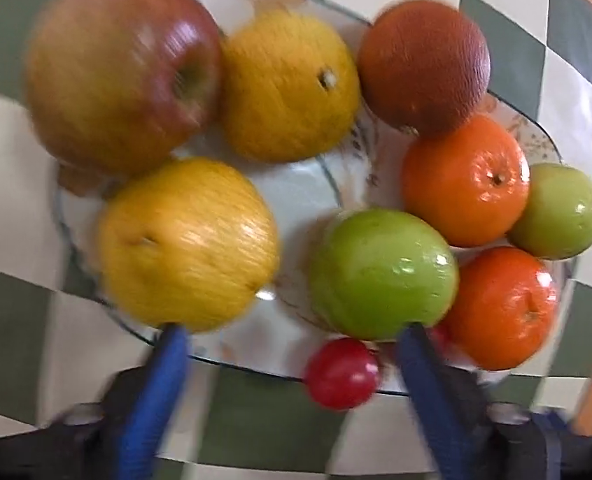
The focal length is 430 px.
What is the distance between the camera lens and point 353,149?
199 millimetres

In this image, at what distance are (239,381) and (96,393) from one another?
0.07 metres

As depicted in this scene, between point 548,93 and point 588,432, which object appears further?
point 588,432

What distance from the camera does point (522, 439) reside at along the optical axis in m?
0.07

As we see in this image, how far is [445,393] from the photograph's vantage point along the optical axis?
0.09 m

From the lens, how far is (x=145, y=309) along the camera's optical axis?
129 millimetres

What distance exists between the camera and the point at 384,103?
0.16 m

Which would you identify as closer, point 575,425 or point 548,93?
point 548,93

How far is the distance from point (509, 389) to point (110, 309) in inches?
10.23

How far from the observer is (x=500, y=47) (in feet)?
0.76

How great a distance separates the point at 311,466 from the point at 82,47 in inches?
9.11

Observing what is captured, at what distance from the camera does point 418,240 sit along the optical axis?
0.16 metres

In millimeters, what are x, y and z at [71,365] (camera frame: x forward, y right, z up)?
(178, -106, -61)

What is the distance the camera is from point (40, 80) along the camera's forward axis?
101 mm

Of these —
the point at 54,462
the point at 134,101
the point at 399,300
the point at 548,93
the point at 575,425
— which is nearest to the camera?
the point at 54,462

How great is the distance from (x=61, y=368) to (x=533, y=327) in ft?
0.76

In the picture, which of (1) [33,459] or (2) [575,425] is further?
(2) [575,425]

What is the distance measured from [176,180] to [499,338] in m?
0.16

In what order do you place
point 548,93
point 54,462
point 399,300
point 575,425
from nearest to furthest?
1. point 54,462
2. point 399,300
3. point 548,93
4. point 575,425

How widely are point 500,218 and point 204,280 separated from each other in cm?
13.2

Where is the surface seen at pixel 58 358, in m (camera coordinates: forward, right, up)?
(0.176, -0.112, -0.058)

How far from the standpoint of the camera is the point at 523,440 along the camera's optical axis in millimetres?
70

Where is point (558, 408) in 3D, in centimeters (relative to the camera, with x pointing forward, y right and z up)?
(28.9, 21.7, -14.3)
